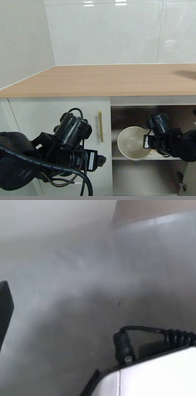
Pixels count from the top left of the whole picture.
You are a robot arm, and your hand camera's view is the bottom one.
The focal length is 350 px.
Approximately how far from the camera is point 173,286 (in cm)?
73.0

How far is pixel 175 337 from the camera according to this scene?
0.483 metres

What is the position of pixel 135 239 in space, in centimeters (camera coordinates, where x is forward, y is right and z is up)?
(72.2, 7.8, 12.0)

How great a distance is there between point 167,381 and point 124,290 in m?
0.284

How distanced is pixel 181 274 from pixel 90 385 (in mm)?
352

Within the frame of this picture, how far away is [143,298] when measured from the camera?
72.3 cm

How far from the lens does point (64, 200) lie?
44.0cm

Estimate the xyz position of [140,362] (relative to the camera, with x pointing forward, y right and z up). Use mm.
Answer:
(472, 59, -87)

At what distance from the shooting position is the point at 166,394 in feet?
1.546

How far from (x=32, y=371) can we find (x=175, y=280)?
1.135 feet

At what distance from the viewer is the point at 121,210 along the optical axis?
0.536 metres

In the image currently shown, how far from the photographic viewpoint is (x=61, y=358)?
70.2 centimetres

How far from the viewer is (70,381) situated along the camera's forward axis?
2.316 ft

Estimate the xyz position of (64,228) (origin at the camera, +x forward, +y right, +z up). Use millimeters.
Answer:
(550, -51, 107)

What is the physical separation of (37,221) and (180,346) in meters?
0.261

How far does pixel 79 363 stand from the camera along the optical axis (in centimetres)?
70.4

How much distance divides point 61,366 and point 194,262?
349 millimetres

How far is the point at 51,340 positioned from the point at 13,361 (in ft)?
0.271
